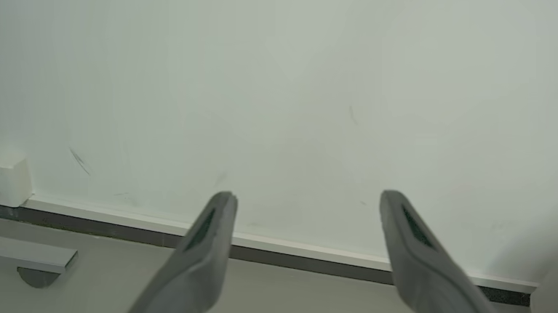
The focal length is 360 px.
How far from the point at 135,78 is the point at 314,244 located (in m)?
0.460

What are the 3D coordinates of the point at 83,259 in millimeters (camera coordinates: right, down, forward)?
(-379, 201, 689)

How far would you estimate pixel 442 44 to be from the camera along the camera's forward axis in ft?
1.743

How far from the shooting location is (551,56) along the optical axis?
0.523 m

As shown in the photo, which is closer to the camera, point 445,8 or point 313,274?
point 445,8

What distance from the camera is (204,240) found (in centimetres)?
9.2

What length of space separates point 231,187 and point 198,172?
0.067m

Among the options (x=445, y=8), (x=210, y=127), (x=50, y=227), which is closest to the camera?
(x=445, y=8)

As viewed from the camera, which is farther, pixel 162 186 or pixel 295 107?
pixel 162 186

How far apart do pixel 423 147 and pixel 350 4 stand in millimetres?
270

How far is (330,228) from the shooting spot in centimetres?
71.0

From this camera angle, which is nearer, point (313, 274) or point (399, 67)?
point (399, 67)

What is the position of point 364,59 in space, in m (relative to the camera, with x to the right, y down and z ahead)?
(0.132, -0.151, 0.551)

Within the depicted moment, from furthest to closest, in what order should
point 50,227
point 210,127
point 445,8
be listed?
point 50,227 → point 210,127 → point 445,8

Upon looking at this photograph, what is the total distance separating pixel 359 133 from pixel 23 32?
0.565 meters

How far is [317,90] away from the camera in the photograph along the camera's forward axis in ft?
1.899

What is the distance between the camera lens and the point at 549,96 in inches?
21.72

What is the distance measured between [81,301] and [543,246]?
904 millimetres

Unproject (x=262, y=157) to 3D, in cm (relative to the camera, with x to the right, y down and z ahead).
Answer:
(-3.0, 0.3, 64.4)

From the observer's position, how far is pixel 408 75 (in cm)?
55.7

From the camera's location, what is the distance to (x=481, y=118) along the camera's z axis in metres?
0.578

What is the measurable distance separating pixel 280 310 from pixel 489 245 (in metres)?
0.451

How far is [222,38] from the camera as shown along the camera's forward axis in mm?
554
